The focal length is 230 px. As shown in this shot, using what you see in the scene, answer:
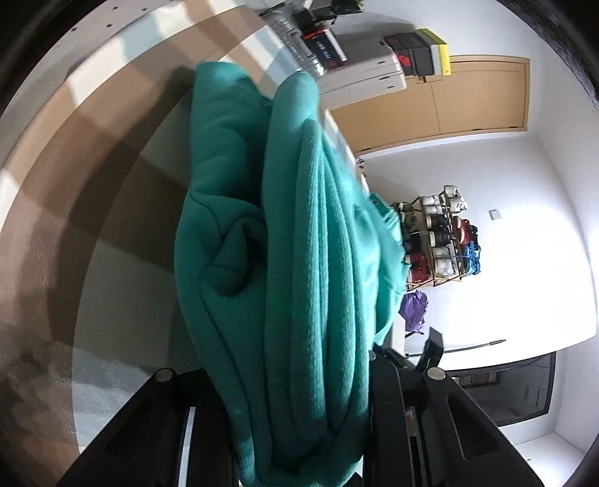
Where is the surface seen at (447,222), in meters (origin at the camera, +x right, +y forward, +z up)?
(1.010, 1.350, 0.231)

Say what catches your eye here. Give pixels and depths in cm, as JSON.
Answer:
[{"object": "teal sweatshirt", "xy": [285, 244], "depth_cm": 7.3}]

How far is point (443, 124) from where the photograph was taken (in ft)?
5.249

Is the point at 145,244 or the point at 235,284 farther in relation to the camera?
the point at 145,244

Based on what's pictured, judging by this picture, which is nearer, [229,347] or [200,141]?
[229,347]

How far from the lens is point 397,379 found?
2.72 inches

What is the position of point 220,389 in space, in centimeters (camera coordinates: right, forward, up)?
(-2.7, 6.5, -4.4)

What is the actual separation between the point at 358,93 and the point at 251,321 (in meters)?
1.437

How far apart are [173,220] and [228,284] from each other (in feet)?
0.272

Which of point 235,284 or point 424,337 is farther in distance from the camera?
point 424,337

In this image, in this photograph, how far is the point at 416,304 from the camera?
4.434 feet

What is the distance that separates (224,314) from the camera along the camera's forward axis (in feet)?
0.241

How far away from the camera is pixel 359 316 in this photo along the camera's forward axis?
0.073 metres

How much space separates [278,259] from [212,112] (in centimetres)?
9.9

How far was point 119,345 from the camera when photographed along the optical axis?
8.9cm

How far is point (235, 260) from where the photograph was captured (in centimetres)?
8.2

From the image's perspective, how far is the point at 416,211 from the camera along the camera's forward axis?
1.538m

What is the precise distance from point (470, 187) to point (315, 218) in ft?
7.005
